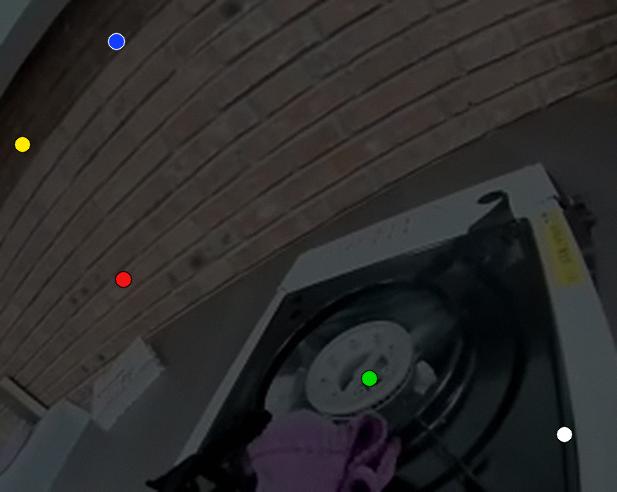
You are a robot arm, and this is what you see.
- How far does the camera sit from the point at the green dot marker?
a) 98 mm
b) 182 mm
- b
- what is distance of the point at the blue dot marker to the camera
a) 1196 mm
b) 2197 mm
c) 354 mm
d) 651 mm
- d
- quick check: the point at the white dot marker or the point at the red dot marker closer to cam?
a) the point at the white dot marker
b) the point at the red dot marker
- a
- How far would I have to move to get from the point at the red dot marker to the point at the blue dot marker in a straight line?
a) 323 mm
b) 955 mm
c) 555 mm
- c
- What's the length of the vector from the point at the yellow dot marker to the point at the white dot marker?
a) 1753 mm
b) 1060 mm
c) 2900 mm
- b
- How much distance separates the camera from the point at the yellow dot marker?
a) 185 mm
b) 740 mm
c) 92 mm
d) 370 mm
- b
